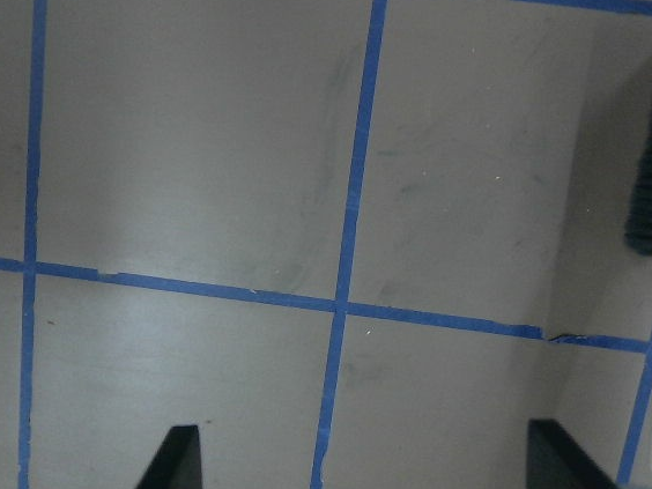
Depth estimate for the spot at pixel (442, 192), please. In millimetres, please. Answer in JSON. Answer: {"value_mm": 393}
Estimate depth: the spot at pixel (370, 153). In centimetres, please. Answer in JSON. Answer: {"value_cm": 39.1}
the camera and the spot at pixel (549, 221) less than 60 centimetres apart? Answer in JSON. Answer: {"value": true}
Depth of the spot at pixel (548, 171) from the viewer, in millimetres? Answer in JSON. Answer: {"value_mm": 386}
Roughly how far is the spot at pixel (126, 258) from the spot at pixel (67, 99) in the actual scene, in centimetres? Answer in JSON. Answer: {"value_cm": 12.5}
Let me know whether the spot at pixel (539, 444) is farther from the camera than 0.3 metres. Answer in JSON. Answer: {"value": false}
